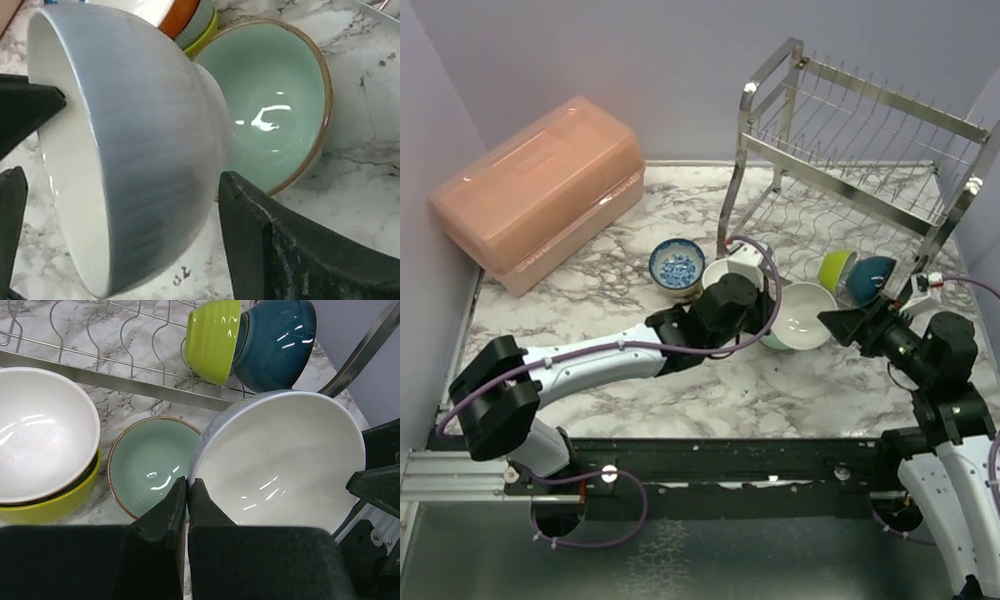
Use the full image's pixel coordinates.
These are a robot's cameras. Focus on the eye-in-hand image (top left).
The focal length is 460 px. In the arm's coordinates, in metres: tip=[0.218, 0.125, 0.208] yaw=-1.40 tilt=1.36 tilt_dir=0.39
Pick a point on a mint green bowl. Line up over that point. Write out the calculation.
Mint green bowl: pixel (267, 100)
Where the gripper would land: (365, 235)
Offset right in the picture ≈ -0.048 m
Offset up in the picture ≈ 0.105 m
Picture right, in the arm's axes = (cos(yaw), sin(yaw)) = (cos(-1.40), sin(-1.40)) = (0.170, -0.985)
Picture up, in the arm's axes = (-sin(yaw), cos(yaw)) = (0.985, 0.170)
Move = offset right * picture right + offset up * picture up = -0.048 * (0.170, -0.985) + 0.105 * (0.985, 0.170) = (0.095, 0.065) m
New position = tip + move = (0.218, 0.125) + (0.095, 0.065) = (0.313, 0.190) m
Distance to move = sqrt(0.095^2 + 0.065^2) = 0.115 m
Lined up before moving (within 0.02 m)? 0.115 >= 0.02, so no
